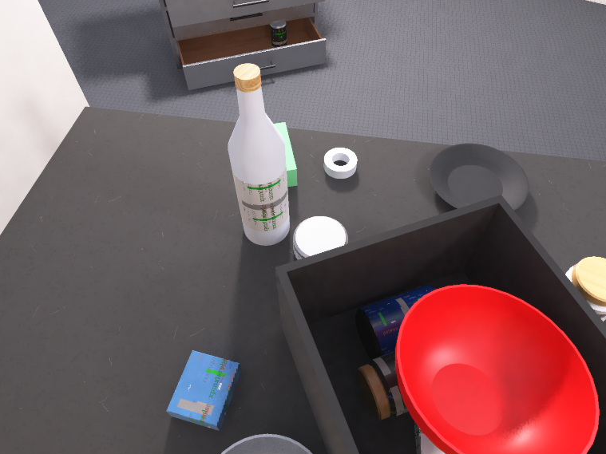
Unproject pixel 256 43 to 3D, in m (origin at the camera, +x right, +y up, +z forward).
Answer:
(-0.220, 0.874, 2.199)

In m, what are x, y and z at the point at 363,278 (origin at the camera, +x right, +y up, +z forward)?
(0.080, -0.068, 0.606)

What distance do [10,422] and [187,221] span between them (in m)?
0.363

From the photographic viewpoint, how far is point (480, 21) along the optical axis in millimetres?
2324

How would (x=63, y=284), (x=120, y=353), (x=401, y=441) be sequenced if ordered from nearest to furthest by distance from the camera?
(x=401, y=441), (x=120, y=353), (x=63, y=284)

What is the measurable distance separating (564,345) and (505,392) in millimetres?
82

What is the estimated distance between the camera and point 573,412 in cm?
45.6

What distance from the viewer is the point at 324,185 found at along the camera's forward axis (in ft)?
2.678

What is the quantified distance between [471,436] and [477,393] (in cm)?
5.0

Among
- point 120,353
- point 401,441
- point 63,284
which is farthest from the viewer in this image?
point 63,284

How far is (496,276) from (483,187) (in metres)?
0.230

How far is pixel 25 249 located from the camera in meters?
0.745

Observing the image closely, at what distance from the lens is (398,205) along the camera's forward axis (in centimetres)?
78.8

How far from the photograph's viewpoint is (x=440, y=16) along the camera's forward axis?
2.353 meters

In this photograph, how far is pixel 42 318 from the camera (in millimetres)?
675

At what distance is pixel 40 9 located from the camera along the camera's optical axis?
0.787 m

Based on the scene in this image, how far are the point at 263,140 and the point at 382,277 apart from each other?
23.9 centimetres

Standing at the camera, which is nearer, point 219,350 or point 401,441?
point 401,441

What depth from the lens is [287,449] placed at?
1.760ft

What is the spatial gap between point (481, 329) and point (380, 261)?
5.56 inches

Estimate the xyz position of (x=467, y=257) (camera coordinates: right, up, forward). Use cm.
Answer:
(24.0, -4.4, 67.5)

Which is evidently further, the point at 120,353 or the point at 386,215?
the point at 386,215
